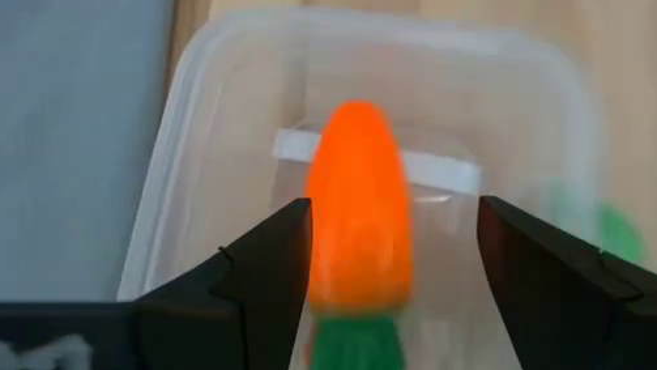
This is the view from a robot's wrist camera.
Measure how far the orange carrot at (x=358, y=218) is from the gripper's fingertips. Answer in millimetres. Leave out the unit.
12
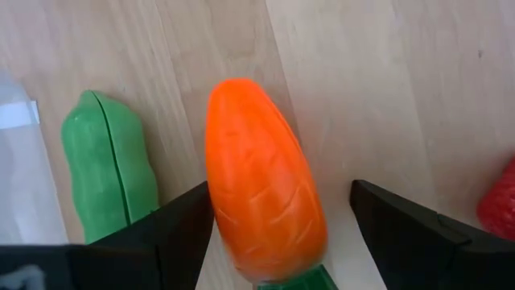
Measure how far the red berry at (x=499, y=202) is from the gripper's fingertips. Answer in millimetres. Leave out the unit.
75
